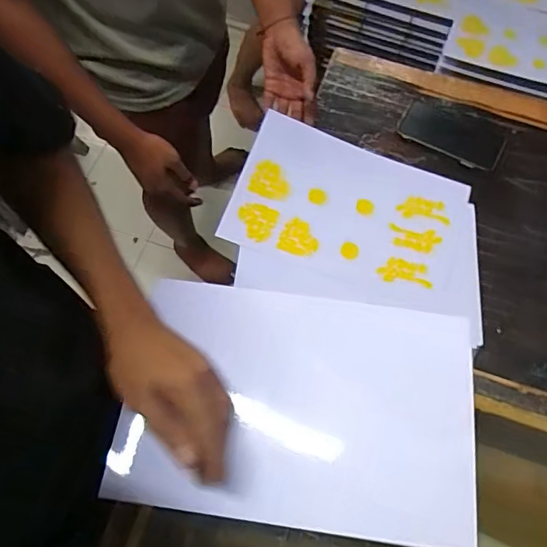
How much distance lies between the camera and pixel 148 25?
0.68m

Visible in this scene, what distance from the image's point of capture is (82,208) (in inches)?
16.17

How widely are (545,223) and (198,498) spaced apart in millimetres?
594

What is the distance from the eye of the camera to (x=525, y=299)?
0.66 m

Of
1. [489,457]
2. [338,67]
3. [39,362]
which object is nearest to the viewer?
[39,362]

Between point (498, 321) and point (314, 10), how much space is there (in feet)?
2.58

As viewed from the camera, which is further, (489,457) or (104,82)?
(104,82)

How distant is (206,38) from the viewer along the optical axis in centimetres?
79.6

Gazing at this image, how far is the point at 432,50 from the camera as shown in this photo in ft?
3.42

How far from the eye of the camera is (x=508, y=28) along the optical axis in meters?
1.05

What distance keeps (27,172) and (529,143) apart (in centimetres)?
70.8

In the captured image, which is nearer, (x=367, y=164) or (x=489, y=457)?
(x=489, y=457)

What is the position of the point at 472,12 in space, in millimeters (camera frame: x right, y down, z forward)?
(444, -582, 1076)

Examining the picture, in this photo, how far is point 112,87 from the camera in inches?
28.70

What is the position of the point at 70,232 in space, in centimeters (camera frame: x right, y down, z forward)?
(-17.1, -3.4, 40.8)

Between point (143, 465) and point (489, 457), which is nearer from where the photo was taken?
point (143, 465)

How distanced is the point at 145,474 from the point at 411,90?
27.38 inches

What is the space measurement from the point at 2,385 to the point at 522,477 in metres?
0.60

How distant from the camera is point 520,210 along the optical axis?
707 mm

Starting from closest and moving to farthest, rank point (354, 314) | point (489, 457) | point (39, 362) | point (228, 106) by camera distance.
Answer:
point (39, 362) → point (354, 314) → point (489, 457) → point (228, 106)

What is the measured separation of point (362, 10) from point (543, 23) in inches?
15.28

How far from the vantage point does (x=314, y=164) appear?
724mm

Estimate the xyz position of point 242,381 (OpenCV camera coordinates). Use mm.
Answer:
(-31, 109, 488)
